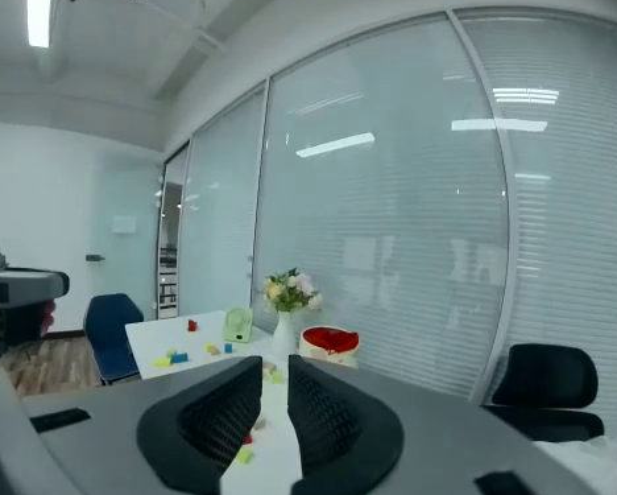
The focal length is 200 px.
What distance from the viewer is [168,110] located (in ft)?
6.71

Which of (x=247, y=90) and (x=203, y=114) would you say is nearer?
(x=247, y=90)

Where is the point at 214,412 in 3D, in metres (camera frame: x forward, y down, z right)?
(0.054, 0.061, -0.033)

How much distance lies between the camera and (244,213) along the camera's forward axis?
1129 mm

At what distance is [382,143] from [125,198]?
8.631 ft

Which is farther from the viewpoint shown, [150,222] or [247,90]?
[150,222]

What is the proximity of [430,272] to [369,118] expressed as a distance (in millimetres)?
627

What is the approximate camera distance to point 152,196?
202.0cm

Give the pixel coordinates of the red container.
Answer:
(331,343)

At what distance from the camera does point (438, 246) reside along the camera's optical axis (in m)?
0.60

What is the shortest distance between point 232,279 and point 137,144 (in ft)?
7.53

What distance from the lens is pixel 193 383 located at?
0.06 meters

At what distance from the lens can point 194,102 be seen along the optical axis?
1.69 metres

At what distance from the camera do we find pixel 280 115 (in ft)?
3.32

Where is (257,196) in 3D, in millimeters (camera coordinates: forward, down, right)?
(1061, -288, -275)

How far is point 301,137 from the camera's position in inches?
36.48

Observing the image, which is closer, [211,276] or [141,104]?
[211,276]

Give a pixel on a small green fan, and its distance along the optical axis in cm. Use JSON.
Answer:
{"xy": [235, 322], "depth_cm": 83.7}

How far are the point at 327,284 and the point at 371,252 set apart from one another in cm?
22.3
